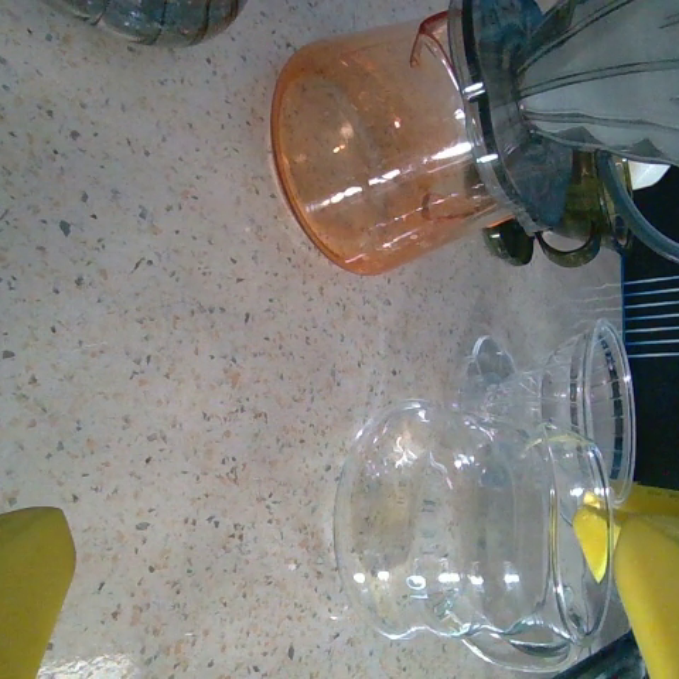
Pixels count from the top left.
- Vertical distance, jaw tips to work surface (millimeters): 97
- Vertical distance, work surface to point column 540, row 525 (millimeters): 89
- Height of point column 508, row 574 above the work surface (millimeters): 76
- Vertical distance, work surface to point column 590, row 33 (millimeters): 122
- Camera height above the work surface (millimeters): 157
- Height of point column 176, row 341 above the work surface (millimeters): 0
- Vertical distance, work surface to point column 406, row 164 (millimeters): 58
